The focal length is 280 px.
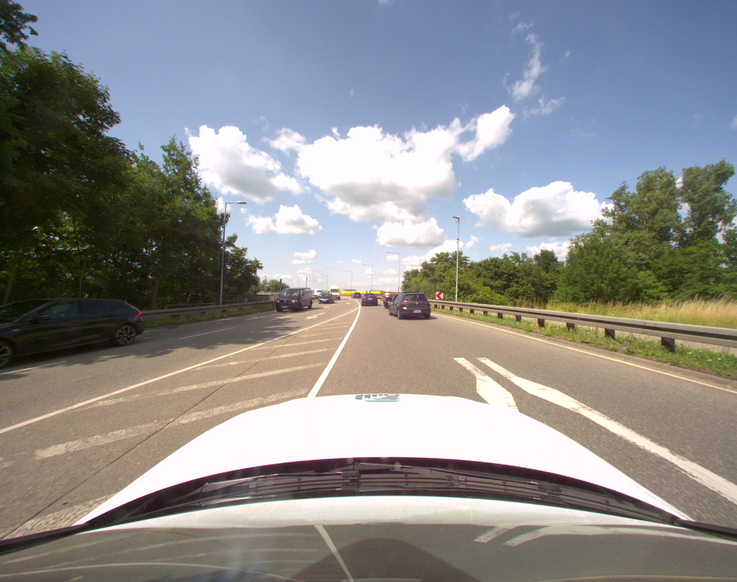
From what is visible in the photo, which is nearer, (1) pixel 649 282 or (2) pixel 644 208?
(1) pixel 649 282

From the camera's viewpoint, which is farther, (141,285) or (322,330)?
(141,285)

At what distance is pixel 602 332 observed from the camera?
7769 mm

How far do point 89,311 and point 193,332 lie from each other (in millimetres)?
3524

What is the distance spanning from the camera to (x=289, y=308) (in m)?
22.2

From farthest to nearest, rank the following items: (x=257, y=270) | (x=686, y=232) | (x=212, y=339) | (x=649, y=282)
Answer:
(x=686, y=232) → (x=649, y=282) → (x=257, y=270) → (x=212, y=339)

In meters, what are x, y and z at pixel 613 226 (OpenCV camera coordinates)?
(44.21, -11.48, 50.80)

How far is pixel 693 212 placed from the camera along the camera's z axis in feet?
135

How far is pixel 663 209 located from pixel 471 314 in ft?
164

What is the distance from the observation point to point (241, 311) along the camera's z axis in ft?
64.6

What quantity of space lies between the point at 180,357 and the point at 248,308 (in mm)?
15513

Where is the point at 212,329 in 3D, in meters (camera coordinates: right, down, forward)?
(-7.05, 1.74, 12.09)

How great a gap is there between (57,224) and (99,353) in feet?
22.8

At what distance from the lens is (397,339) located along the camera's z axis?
28.2 ft

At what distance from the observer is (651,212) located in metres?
48.5

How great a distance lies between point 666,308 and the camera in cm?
1313

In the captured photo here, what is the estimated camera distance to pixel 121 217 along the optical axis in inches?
440

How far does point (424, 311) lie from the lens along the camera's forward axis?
13.9 m

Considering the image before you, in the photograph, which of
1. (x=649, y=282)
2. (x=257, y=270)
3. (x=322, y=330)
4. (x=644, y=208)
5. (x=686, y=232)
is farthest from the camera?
(x=644, y=208)

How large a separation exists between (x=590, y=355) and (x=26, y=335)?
12.7 m

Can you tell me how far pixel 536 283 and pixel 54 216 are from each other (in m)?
57.9

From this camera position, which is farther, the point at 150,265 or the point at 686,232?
the point at 686,232

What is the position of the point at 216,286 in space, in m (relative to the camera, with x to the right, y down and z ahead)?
(-15.30, -0.33, 26.87)
